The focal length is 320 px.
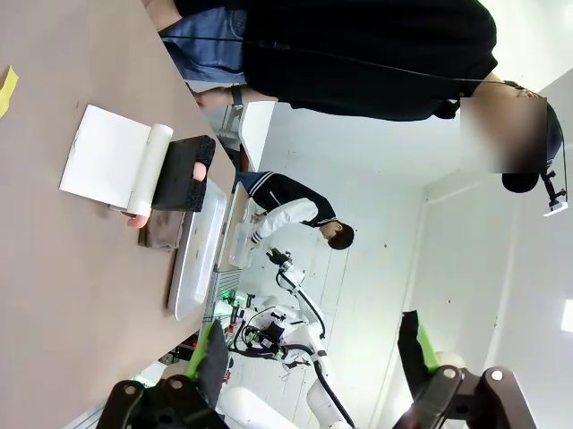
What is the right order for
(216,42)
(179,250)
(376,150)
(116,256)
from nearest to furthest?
(116,256) < (216,42) < (179,250) < (376,150)

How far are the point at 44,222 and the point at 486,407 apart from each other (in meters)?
0.386

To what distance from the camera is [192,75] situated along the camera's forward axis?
2.421 feet

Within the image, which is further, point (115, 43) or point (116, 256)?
point (116, 256)

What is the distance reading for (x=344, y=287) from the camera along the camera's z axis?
3679mm

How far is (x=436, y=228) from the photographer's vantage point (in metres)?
3.383

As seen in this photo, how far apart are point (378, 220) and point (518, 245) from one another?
6.244ft

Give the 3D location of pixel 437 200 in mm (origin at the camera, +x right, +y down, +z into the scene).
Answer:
(1747, -217, 3503)

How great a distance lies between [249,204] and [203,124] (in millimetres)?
1780

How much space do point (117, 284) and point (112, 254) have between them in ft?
0.203

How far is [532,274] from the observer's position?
176.8cm

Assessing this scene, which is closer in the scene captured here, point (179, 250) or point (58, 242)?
point (58, 242)

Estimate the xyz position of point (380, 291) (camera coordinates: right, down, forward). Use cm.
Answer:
(111.1, 85.5, 366.9)

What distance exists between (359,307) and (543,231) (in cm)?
230.7

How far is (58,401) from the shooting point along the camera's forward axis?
313 millimetres

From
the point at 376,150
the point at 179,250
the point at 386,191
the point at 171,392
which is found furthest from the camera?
the point at 386,191

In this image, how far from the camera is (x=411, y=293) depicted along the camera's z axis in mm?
3604

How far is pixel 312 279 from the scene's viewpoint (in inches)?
145.40

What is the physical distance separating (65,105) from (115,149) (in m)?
0.080

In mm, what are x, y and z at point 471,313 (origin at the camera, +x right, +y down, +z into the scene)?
(1562, 796, 2373)

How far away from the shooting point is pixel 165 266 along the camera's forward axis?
674 mm

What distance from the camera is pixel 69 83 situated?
0.878 feet

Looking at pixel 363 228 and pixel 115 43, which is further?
pixel 363 228
